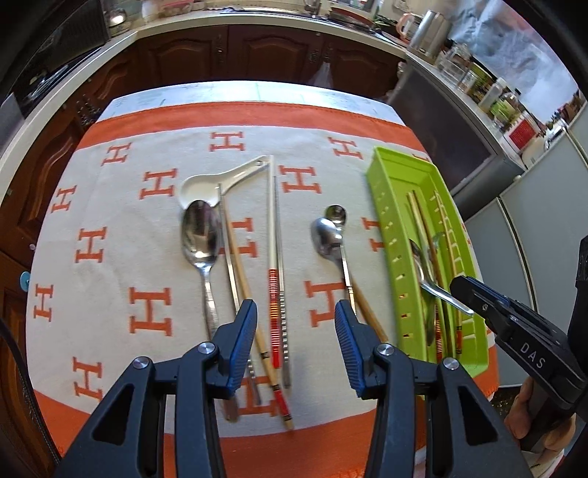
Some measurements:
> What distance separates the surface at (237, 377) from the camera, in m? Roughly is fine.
0.07
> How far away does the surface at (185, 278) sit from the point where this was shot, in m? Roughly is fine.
0.20
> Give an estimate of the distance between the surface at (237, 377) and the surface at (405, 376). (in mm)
61
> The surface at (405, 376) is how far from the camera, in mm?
62
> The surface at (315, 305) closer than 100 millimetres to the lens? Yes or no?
No.
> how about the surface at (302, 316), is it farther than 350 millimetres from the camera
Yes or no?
No.
